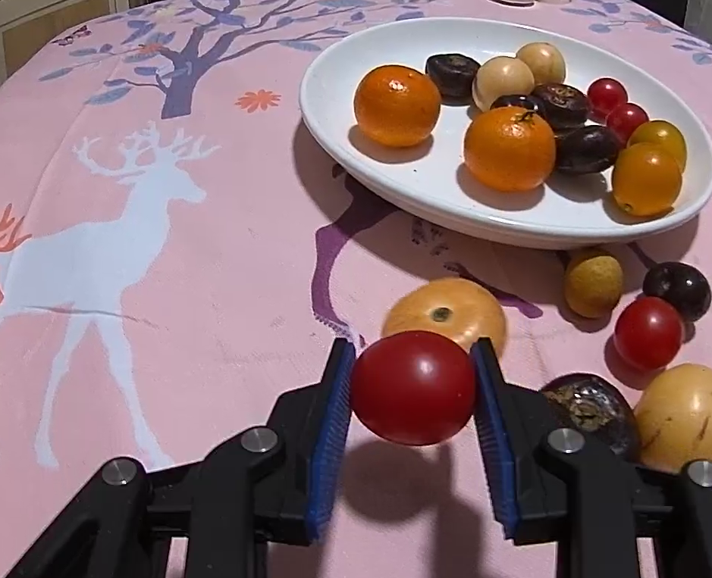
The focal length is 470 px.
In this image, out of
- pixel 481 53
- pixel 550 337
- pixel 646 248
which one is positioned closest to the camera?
pixel 550 337

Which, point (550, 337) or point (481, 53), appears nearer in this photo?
point (550, 337)

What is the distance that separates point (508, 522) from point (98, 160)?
30.5cm

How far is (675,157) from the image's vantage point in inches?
8.04

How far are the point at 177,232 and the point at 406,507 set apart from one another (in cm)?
16.6

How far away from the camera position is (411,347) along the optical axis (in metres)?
0.110

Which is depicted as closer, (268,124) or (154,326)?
(154,326)

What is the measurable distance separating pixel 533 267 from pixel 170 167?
21.2 centimetres

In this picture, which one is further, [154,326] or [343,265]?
[343,265]

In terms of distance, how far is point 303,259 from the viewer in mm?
210

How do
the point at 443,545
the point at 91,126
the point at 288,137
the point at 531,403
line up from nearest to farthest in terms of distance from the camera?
the point at 531,403 → the point at 443,545 → the point at 288,137 → the point at 91,126

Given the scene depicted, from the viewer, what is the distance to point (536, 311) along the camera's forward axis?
0.609ft

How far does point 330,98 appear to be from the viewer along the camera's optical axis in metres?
0.262

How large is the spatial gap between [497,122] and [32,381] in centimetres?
24.2

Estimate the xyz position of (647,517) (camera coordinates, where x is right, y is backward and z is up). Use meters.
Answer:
(0.048, -0.062, -0.042)

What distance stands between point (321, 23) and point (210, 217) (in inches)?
12.08

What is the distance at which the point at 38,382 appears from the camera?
0.163 m

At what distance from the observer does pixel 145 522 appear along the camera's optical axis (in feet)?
0.226

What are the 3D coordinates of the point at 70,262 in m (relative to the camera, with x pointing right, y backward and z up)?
(-0.148, -0.208, 0.009)

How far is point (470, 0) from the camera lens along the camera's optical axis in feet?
1.583

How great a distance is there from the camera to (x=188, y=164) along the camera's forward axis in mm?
263

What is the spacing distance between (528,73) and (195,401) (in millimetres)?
257

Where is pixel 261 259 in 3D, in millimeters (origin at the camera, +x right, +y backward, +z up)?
(-43, -211, 13)
